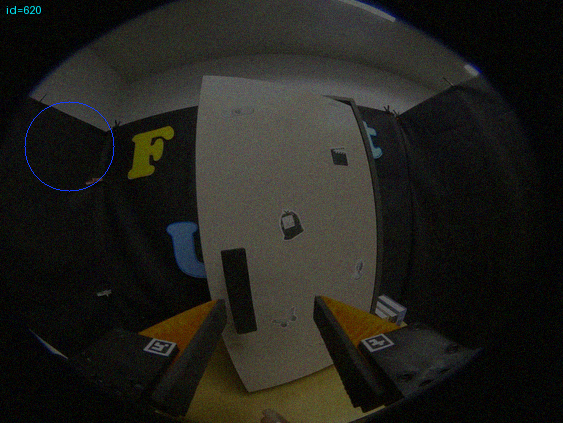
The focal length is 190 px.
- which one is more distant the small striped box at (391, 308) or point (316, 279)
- The small striped box at (391, 308)
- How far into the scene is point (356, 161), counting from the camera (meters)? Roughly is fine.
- 0.35 metres
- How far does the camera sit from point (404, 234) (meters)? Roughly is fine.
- 0.92 metres
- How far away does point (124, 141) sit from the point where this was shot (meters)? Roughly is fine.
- 0.67 metres
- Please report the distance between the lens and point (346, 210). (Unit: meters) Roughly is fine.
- 0.32 metres
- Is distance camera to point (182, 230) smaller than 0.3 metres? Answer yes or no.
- No
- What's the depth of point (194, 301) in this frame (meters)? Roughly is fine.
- 0.69 metres
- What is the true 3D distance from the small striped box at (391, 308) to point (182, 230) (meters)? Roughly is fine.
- 0.85 metres
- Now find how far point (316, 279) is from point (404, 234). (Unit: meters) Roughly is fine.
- 0.90 metres
